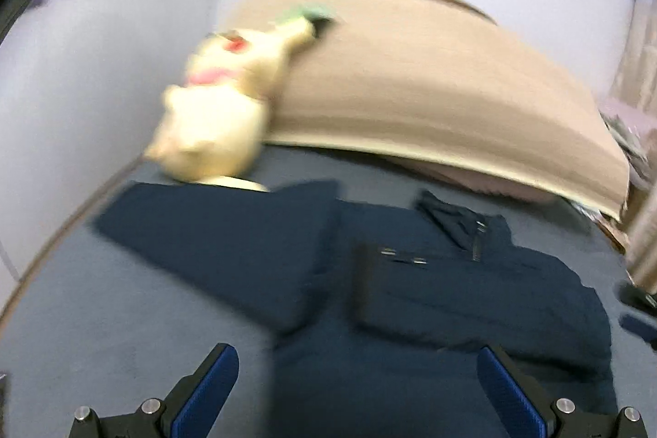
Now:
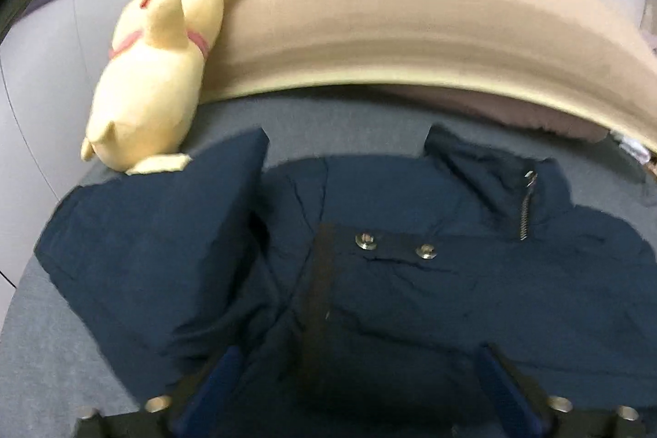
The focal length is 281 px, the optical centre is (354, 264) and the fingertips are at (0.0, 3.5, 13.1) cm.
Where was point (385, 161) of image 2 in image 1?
[386, 209]
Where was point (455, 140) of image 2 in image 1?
[436, 199]
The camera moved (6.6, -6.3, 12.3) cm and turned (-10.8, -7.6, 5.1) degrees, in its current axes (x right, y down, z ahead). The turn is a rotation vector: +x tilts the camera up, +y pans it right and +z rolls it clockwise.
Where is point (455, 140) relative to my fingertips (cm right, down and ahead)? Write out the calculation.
In image 1: (436, 199)
Lens distortion: too large to triangulate
Depth ≈ 23.5 cm
Right of the camera ≈ 9.6 cm
Down from the camera ≈ -11.8 cm
From the fingertips = (right, down, depth) - fingertips = (9.6, -11.8, 23.5) - (0.0, 3.5, 13.1) = (9.6, -15.3, 10.4) cm
Is that point where the fingertips would close? no
